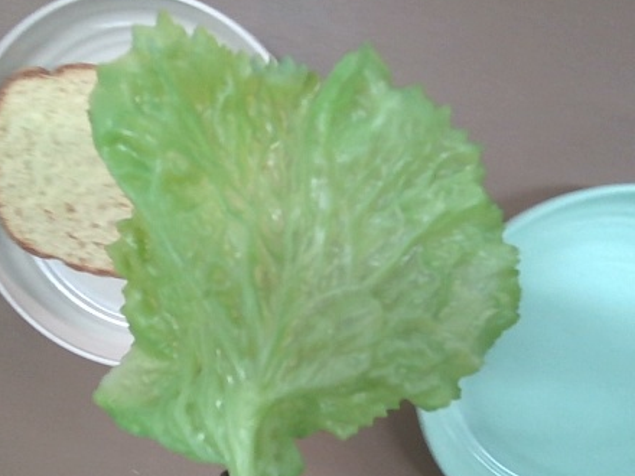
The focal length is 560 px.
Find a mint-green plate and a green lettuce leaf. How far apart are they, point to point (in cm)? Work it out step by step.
Mint-green plate: at (595, 437), depth ~ 31.6 cm
Green lettuce leaf: at (315, 261), depth ~ 13.2 cm
Difference across the image ~ 18.8 cm
Depth difference = 31.6 - 13.2 = 18.4 cm
Total distance = sqrt(difference across the image**2 + depth difference**2) = sqrt(18.8**2 + 18.4**2) = 26.3 cm
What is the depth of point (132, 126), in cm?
12.6
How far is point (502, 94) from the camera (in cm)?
28.7
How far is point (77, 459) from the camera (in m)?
0.366
